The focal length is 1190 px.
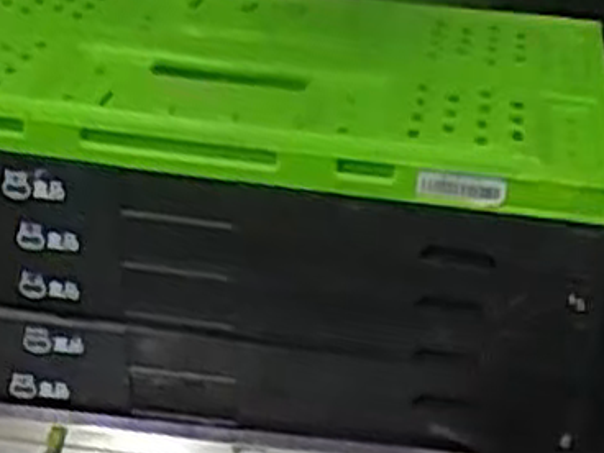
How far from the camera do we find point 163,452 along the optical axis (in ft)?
2.875

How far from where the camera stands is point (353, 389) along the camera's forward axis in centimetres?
86.3

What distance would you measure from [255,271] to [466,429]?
0.655 ft

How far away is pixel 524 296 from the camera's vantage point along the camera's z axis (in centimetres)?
82.0

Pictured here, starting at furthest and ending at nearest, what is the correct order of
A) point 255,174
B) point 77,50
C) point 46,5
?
point 46,5 → point 77,50 → point 255,174

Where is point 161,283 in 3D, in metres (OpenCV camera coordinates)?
(-0.099, 0.040, 0.836)

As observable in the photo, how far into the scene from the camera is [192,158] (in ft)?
2.654

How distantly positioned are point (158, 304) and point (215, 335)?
0.154 ft

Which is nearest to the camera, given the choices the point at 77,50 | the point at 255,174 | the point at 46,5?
the point at 255,174

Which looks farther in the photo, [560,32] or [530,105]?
[560,32]

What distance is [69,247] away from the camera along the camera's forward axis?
0.826 metres

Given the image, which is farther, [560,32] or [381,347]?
[560,32]

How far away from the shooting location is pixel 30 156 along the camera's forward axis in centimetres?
80.3

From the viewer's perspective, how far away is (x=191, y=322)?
849 millimetres

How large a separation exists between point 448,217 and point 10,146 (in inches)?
11.72

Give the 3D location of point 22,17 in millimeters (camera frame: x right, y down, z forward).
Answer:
(-228, -171, 973)

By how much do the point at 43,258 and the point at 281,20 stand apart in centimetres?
32.5

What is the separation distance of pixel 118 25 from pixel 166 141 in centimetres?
20.7

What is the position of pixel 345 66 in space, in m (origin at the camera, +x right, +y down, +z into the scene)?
(0.033, -0.122, 0.922)

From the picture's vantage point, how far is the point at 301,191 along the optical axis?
0.801 m

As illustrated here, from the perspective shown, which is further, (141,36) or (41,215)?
(141,36)

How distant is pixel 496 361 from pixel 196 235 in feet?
0.750

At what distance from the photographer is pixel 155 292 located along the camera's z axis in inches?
33.06
